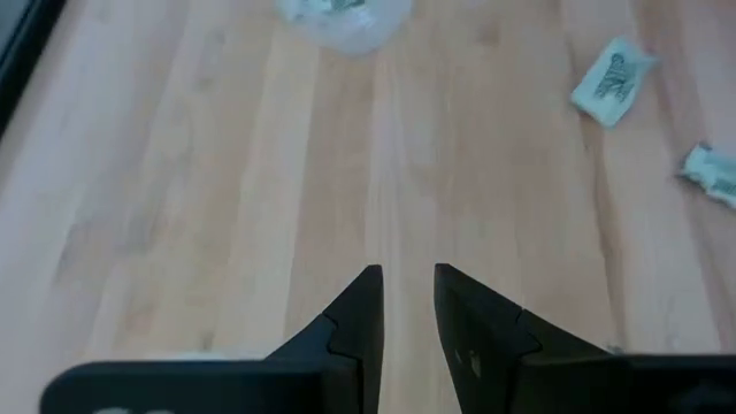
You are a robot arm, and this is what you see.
Q: Work out how far the surface at (422, 140) is from the camera's viewpoint. I need it in inches.
A: 10.1 in
Q: Please verify whether the lens is less than 5.3 in from the surface at (618, 278). Yes or no?
A: No
Q: What's the distance to the surface at (531, 55) from the camera position (inches)?
A: 10.4 in
Q: The surface at (196, 41): how much farther than the surface at (504, 313) (inches)?
A: 10.3 in
Q: How far into the scene is the surface at (445, 174), counting from the camera (inches)?
A: 9.6 in
Q: At what distance from the camera does the surface at (568, 298) appear (inches)?
A: 8.0 in
Q: Distance of the surface at (568, 298) relative to the surface at (531, 55) (inches)?
A: 6.7 in
